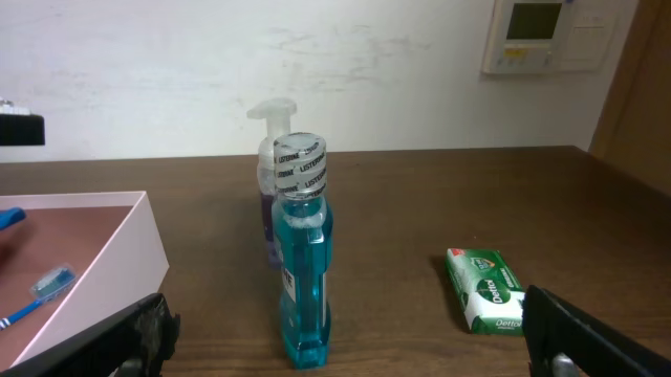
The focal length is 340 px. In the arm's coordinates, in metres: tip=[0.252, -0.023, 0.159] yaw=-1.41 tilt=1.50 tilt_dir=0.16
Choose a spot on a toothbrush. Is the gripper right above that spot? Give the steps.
Toothbrush: pixel (52, 286)
Going straight down, the gripper lands: below the image
Error right in the image ≈ -0.261 m
Error up in the image ≈ 0.163 m
Image right, in the arm's axes = (cos(yaw), sin(yaw)) = (cos(-1.41), sin(-1.41)) = (0.160, -0.987)
Image up, in the arm's axes = (-sin(yaw), cos(yaw)) = (0.987, 0.160)
Move = error right * image right + error up * image up = -0.261 * (0.160, -0.987) + 0.163 * (0.987, 0.160) = (0.119, 0.284) m
Target = tip + move = (0.252, -0.023) + (0.119, 0.284) = (0.371, 0.261) m
Length of the move = sqrt(0.119^2 + 0.284^2) = 0.308 m
Lined up (within 0.02 m)? 0.308 >= 0.02, so no
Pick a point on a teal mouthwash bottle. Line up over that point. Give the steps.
Teal mouthwash bottle: pixel (301, 209)
Going straight down, the gripper lands: below the image
Error right in the image ≈ -0.019 m
Error up in the image ≈ 0.105 m
Image right, in the arm's axes = (cos(yaw), sin(yaw)) = (cos(-1.41), sin(-1.41)) = (0.160, -0.987)
Image up, in the arm's axes = (-sin(yaw), cos(yaw)) = (0.987, 0.160)
Move = error right * image right + error up * image up = -0.019 * (0.160, -0.987) + 0.105 * (0.987, 0.160) = (0.101, 0.036) m
Target = tip + move = (0.252, -0.023) + (0.101, 0.036) = (0.353, 0.013) m
Length of the move = sqrt(0.101^2 + 0.036^2) = 0.107 m
Lined up before the move (within 0.02 m)? 0.107 >= 0.02, so no
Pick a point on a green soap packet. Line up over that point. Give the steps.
Green soap packet: pixel (490, 291)
Going straight down, the gripper lands: below the image
Error right in the image ≈ 0.135 m
Error up in the image ≈ 0.146 m
Image right, in the arm's axes = (cos(yaw), sin(yaw)) = (cos(-1.41), sin(-1.41)) = (0.160, -0.987)
Image up, in the arm's axes = (-sin(yaw), cos(yaw)) = (0.987, 0.160)
Move = error right * image right + error up * image up = 0.135 * (0.160, -0.987) + 0.146 * (0.987, 0.160) = (0.166, -0.110) m
Target = tip + move = (0.252, -0.023) + (0.166, -0.110) = (0.418, -0.133) m
Length of the move = sqrt(0.166^2 + (-0.110)^2) = 0.199 m
Lined up before the move (within 0.02 m)? 0.199 >= 0.02, so no
